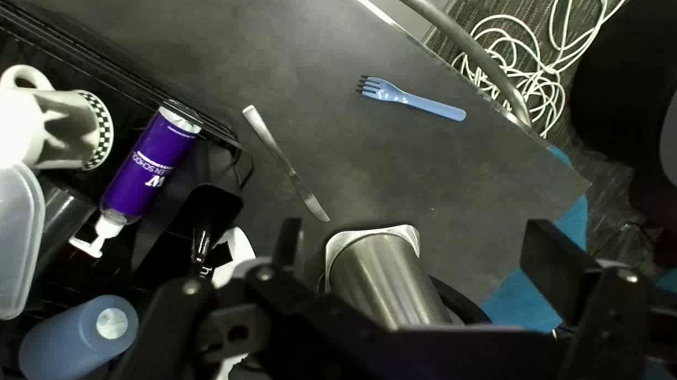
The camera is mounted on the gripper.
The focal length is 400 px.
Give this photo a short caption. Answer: Cutlery on a dark grey tabletop
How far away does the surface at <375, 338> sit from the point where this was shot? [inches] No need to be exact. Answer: approx. 3 inches
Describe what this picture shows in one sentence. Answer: A robot gripper's camera looks down on a dark grey surface with cutlery and a metal container, beside a cluttered area holding a mug and bottles, with a tangle of white cable on the floor.
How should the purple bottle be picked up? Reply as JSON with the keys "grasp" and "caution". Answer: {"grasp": "close the gripper around the middle of the bottle's body", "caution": "avoid pressing the white pump, which could squirt out the contents"}
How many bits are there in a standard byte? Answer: Eight
